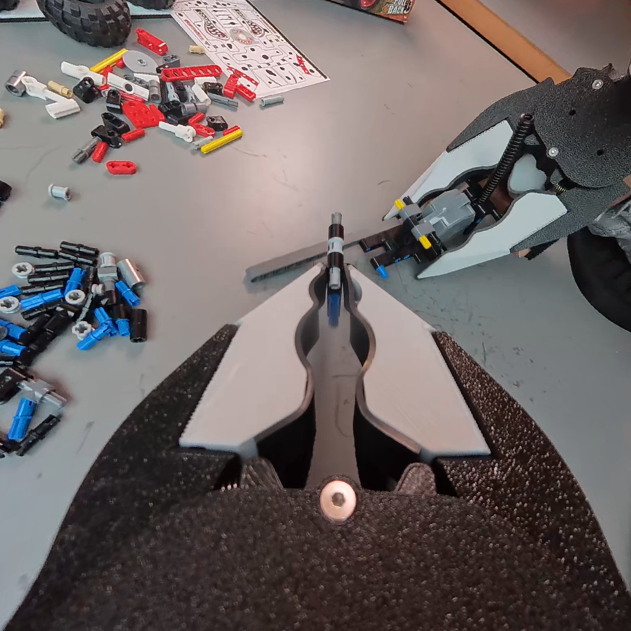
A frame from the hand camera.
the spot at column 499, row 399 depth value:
2.9 in.
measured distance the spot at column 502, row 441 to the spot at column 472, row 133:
8.6 in.
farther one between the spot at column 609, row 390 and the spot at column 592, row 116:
The spot at column 609, row 390.
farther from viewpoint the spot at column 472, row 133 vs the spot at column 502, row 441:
The spot at column 472, row 133.
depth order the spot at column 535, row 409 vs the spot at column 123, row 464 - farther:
The spot at column 535, row 409.
